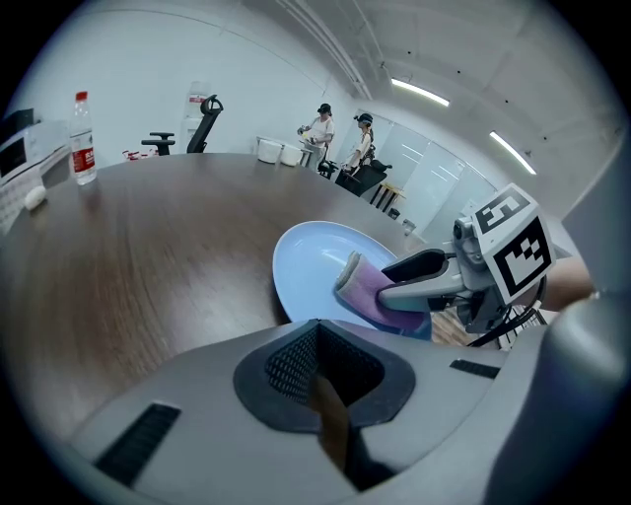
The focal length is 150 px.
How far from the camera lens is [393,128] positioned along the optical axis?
146.83 inches

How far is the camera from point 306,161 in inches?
120.40

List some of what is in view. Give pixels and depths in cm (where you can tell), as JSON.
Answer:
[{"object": "light blue plate", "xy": [310, 255], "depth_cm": 21.3}, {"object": "water bottle", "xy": [83, 148]}, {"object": "folded purple cloth", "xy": [360, 287], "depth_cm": 17.6}]

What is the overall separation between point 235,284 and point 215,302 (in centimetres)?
3.0

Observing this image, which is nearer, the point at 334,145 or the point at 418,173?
the point at 418,173

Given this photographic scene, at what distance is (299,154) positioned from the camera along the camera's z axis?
707 millimetres

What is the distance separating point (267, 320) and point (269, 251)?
0.11 m

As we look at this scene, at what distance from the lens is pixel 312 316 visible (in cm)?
14.9

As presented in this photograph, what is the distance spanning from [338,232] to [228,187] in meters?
0.28

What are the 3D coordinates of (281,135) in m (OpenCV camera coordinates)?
(-0.773, -2.504, 2.748)

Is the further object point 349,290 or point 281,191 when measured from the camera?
point 281,191

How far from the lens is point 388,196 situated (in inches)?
162.00

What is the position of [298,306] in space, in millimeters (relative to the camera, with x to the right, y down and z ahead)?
(-20, 59, 150)

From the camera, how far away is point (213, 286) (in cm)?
14.3

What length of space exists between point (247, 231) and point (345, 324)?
0.21 metres

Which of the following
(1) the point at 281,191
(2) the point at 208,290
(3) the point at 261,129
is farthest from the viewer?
(3) the point at 261,129

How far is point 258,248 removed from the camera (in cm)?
21.3

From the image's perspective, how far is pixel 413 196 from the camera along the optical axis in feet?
13.37
